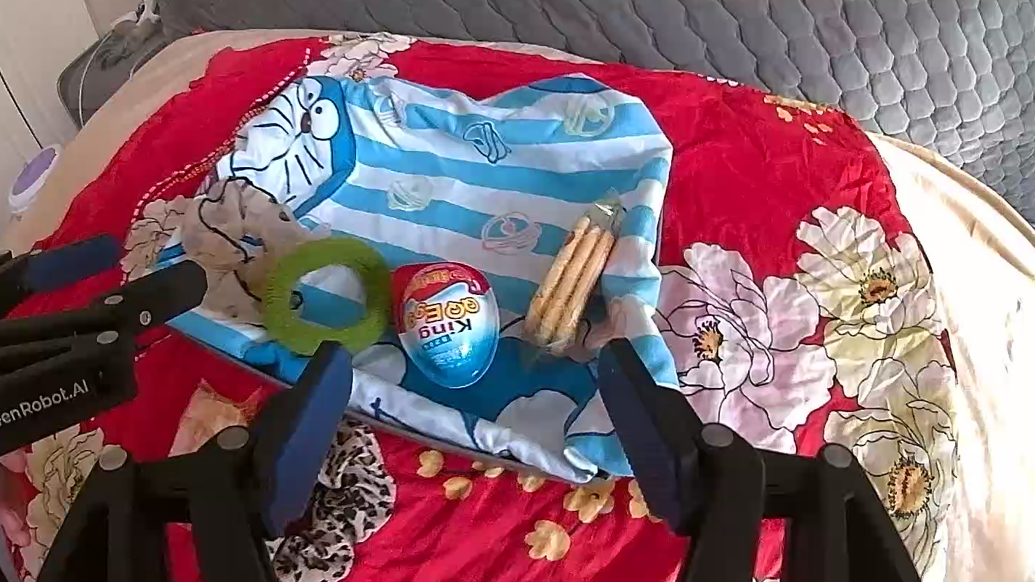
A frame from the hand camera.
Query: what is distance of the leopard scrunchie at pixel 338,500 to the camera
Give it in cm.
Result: 17.7 centimeters
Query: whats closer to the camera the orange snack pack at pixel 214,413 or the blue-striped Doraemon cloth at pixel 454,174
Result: the orange snack pack
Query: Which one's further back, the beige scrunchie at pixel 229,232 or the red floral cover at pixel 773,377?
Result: the beige scrunchie
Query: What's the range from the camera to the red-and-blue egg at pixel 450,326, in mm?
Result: 208 millimeters
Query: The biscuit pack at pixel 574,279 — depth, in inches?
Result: 8.6 inches
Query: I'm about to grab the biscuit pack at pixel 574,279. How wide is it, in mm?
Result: 25 millimeters
